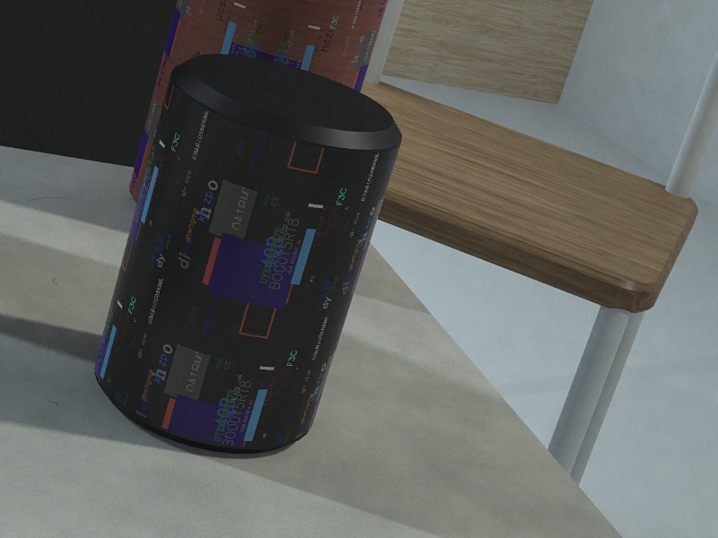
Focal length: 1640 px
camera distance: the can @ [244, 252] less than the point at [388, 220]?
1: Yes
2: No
1
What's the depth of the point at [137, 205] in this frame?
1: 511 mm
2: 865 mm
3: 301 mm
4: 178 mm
1
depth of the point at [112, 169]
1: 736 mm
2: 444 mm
1
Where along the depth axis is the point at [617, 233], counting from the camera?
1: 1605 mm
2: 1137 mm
1
